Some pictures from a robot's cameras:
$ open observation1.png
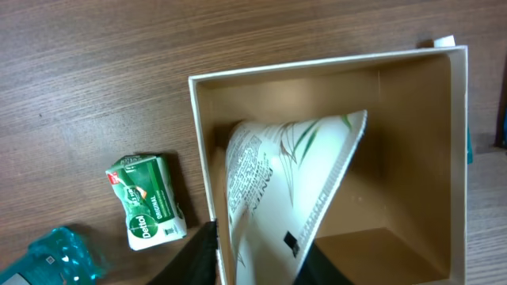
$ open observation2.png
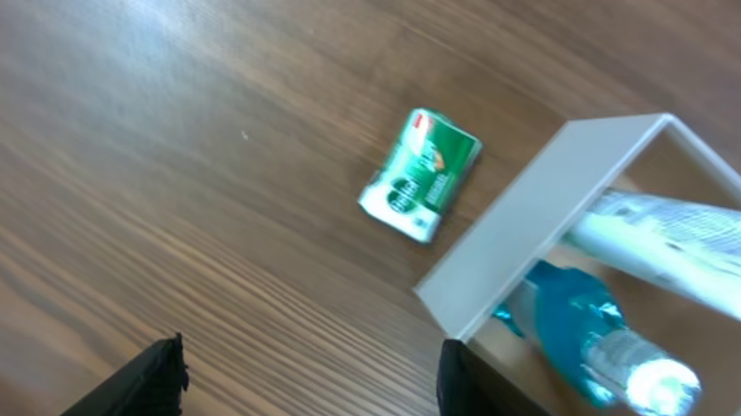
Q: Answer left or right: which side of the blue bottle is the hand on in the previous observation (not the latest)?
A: right
